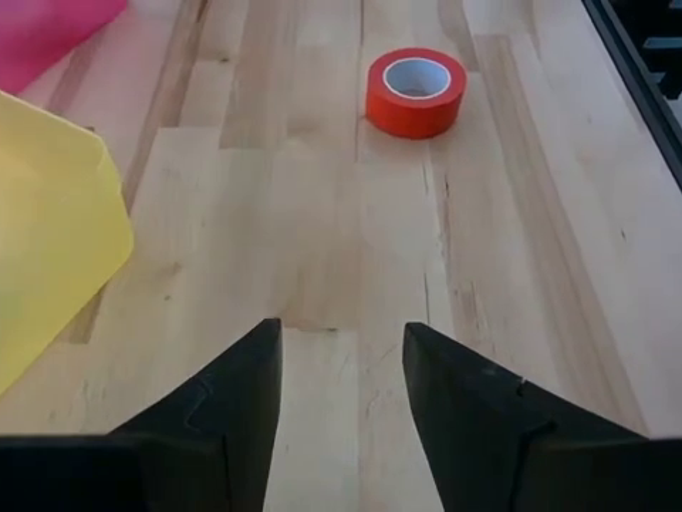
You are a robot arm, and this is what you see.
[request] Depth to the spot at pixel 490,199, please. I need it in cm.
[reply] Its depth is about 27.3 cm.
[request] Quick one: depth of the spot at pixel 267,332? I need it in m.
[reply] 0.098 m.
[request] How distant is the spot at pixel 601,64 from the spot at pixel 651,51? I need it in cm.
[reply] roughly 28.8 cm
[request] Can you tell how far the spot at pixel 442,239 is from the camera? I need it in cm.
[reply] 25.7 cm from the camera.
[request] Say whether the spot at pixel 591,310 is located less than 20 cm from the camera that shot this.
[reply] No
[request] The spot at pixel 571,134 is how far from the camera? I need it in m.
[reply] Around 0.305 m.
